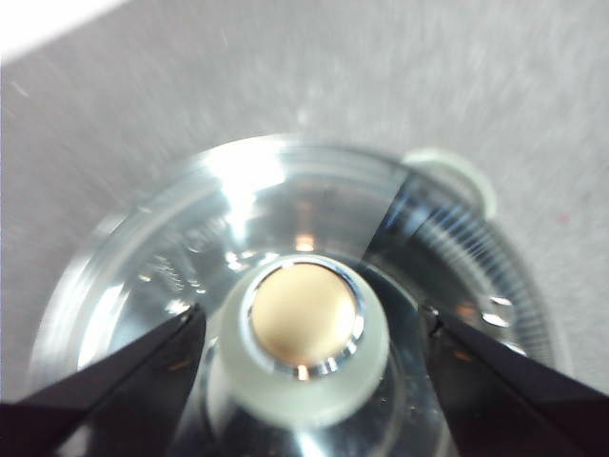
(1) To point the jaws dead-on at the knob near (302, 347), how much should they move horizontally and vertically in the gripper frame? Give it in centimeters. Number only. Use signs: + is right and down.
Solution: -0.3, 2.2
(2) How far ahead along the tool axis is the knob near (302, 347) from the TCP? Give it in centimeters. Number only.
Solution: 1.5
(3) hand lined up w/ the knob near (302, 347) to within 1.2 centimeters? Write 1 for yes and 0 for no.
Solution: 0
